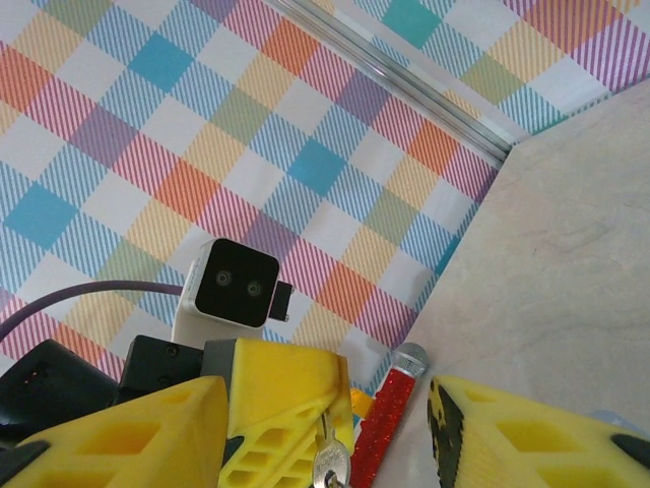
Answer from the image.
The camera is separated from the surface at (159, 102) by 718 mm.
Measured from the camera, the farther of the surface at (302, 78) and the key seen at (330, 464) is the surface at (302, 78).
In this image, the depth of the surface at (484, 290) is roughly 550 mm.
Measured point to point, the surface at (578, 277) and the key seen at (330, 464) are 389 mm apart.
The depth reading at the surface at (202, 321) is 190 mm.
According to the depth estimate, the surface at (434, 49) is 697 mm from the camera.
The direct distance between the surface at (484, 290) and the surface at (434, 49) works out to 435 mm.
